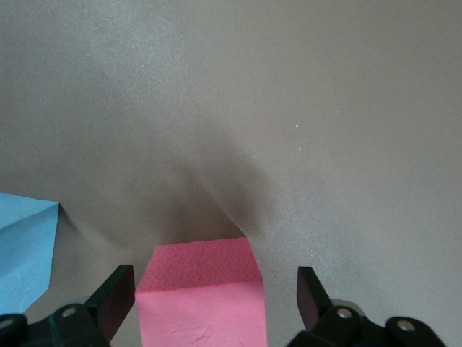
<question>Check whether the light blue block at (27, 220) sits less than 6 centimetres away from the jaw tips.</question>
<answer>No</answer>
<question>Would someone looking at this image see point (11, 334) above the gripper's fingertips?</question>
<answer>No.</answer>
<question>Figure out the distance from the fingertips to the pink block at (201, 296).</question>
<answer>Something like 3.6 centimetres.</answer>
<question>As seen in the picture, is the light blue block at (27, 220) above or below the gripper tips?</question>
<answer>In the picture, the light blue block at (27, 220) is above the gripper tips.</answer>
